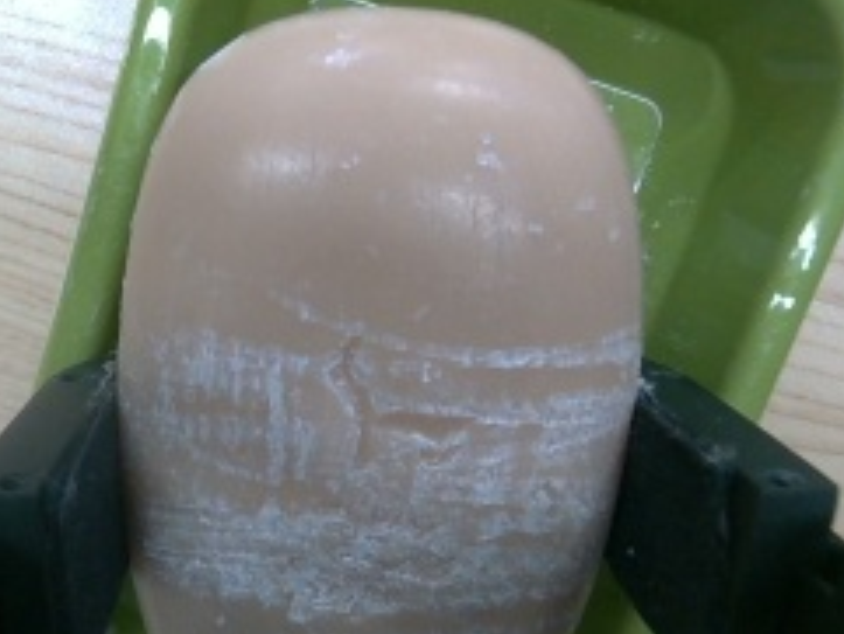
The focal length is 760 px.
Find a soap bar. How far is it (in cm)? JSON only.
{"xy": [376, 341], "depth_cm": 6.9}
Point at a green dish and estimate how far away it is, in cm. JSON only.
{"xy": [733, 54], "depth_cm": 11.0}
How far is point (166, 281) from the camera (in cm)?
7.4
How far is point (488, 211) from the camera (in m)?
0.068
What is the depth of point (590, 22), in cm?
11.7
